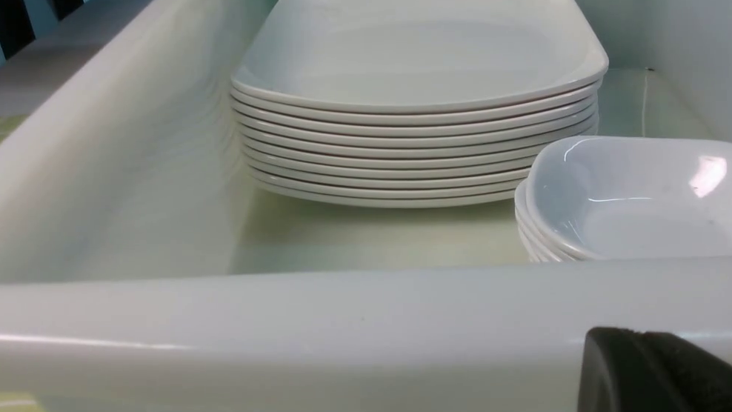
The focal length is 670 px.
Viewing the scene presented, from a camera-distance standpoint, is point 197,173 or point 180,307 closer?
point 180,307

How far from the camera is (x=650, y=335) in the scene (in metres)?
0.11

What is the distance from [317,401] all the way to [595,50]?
1.088 feet

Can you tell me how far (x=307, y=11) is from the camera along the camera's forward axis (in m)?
0.55

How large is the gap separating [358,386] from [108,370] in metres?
0.05

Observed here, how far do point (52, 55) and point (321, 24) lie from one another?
35.7cm

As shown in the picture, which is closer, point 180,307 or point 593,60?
point 180,307

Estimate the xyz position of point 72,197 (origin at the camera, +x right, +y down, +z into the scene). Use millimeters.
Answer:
(-105, -3, 245)

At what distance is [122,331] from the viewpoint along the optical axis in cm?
14.6

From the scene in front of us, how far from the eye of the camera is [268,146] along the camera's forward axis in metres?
0.40

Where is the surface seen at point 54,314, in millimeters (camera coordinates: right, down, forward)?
(-69, 24, 152)

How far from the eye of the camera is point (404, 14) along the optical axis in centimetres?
54.8

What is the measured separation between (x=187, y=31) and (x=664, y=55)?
0.40m

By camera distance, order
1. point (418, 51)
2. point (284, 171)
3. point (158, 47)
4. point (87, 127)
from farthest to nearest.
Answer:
point (418, 51)
point (284, 171)
point (158, 47)
point (87, 127)

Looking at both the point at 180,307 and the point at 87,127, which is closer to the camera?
the point at 180,307

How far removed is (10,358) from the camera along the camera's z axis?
14.7 cm

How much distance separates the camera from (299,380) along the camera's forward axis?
0.454ft

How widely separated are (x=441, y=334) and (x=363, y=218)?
0.942ft

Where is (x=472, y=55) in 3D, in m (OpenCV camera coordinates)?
(0.076, -0.107, 0.473)

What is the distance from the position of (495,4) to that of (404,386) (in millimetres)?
450

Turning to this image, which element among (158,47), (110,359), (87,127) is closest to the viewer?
(110,359)

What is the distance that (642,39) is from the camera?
0.58 m

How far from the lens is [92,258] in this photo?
0.26 m
